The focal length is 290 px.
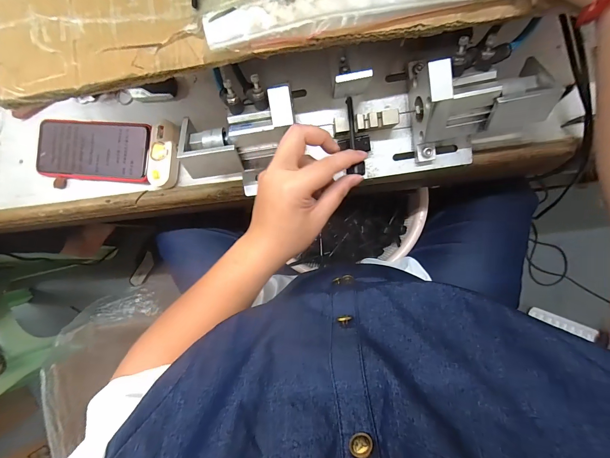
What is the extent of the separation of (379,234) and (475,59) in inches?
12.90

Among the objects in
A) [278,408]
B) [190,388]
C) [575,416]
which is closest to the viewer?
[575,416]

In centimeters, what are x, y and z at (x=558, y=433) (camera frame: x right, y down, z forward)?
(13.8, 11.1, 15.9)

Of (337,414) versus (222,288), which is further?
(222,288)

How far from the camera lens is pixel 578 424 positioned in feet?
0.517

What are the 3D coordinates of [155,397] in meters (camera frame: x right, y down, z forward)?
(-0.115, 0.130, 0.226)

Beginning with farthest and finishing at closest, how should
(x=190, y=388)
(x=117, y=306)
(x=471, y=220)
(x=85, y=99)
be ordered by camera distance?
(x=117, y=306), (x=471, y=220), (x=85, y=99), (x=190, y=388)

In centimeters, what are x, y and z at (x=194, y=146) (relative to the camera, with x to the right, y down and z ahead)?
(-12.0, -9.0, 31.9)

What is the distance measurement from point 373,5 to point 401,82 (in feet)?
0.380

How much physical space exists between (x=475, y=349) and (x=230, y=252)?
9.17 inches

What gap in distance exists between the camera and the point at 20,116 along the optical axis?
40.7cm

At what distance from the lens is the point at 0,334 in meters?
0.721

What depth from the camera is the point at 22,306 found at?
1141 mm

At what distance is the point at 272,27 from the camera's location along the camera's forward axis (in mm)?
239

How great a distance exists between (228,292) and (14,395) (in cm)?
141.6

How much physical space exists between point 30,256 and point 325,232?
2.862 feet

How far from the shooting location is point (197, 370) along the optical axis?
24.3 centimetres

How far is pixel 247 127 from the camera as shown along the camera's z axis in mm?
293

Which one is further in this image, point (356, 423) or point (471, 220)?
point (471, 220)

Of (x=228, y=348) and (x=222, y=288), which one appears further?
(x=222, y=288)

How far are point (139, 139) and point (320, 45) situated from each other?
0.271 m

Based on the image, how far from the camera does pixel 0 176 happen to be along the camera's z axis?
412 millimetres

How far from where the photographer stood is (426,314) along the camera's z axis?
236 millimetres
